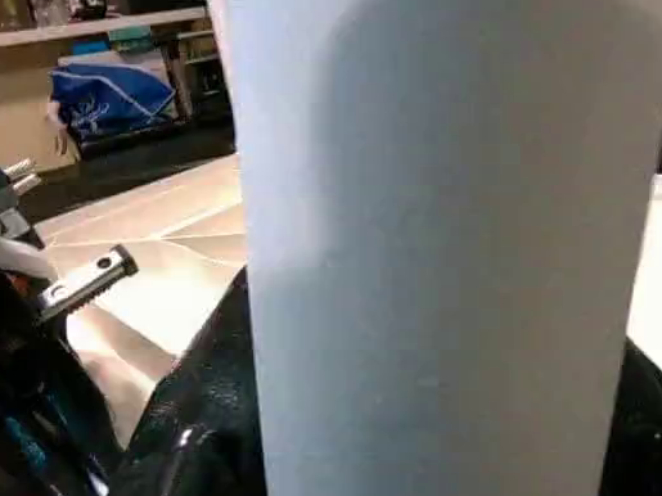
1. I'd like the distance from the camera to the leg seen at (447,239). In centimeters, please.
Approx. 5 cm.
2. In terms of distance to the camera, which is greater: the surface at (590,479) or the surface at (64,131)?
The surface at (64,131).
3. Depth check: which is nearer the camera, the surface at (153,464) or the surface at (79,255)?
The surface at (153,464).
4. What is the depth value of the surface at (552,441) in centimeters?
Approx. 6 cm.
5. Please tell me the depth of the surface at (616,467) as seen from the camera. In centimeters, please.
Approx. 7 cm.
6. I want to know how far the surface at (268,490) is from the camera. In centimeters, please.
Approx. 7 cm.
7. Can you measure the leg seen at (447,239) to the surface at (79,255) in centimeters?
Approx. 51 cm.
